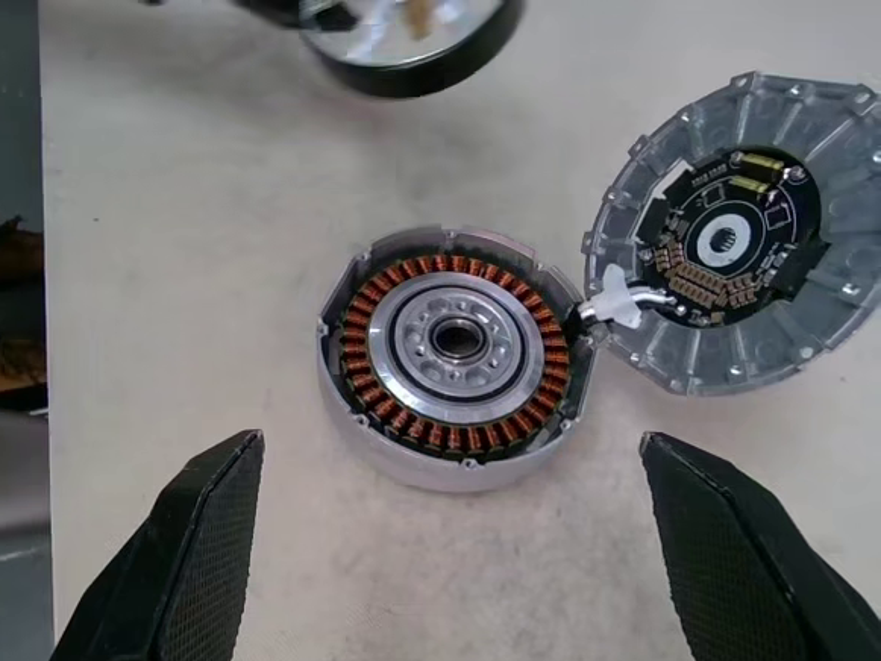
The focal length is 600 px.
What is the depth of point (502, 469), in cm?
17.4
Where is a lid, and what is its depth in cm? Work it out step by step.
Location: (740, 211)
Edge pixels: (731, 81), (731, 391)
Apparent size = 391 - 81 = 310 px
Physical size ≈ 8.7 cm
Depth = focal length · physical size / apparent size = 600 · 8.7 / 310 = 16.8 cm
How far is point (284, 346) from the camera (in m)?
0.213
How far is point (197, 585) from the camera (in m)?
0.073
